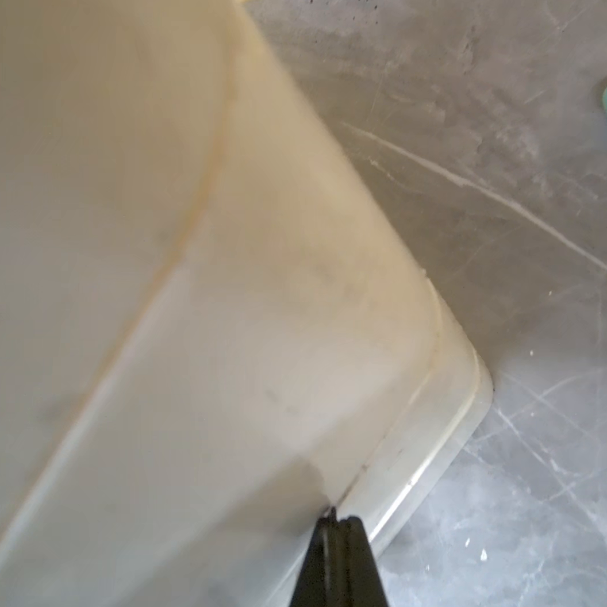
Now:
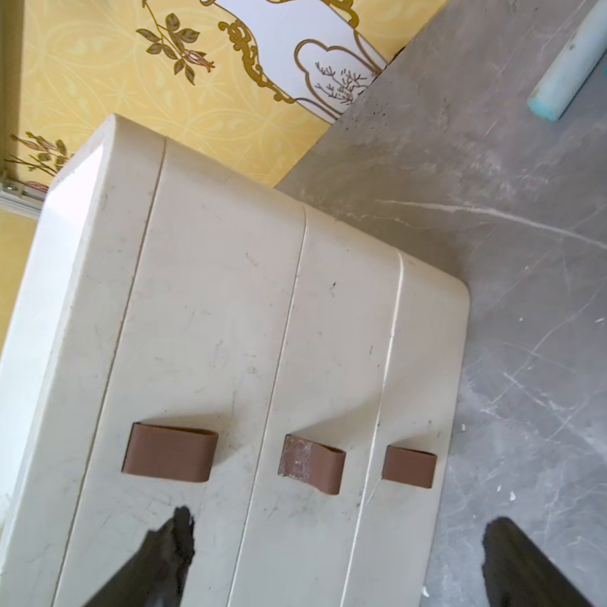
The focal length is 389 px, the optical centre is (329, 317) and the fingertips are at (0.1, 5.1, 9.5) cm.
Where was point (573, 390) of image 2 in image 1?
[583, 455]
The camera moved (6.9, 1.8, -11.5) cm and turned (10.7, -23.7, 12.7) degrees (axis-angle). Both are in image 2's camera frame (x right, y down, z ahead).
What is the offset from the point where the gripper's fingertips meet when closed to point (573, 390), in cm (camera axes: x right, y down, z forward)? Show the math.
Match in image 1: (583, 455)
Lens distortion: small
With the camera's turn undone = (583, 455) rotated by (-10.7, 23.7, -12.7) degrees = (1048, 528)
Disparity in x = 1048 - 573 = 475 px
Pixels from centre = 1048 - 329 = 719 px
Depth = (focal length * move right - pixels from centre * move ahead) / disparity = (389 * 6.9 - 719 * (-11.5)) / 475 = (2684.1 - (-8268.5)) / 475 = 10952.6 / 475 = 23.1 cm
Right of the camera ~ 14.4 cm
Down from the camera ~ 4.0 cm
Offset = (right, down, depth) - fingertips = (14.4, 4.0, 23.1) - (0.1, 5.1, 9.5) = (14.3, -1.1, 13.6) cm
Between the fingers? no
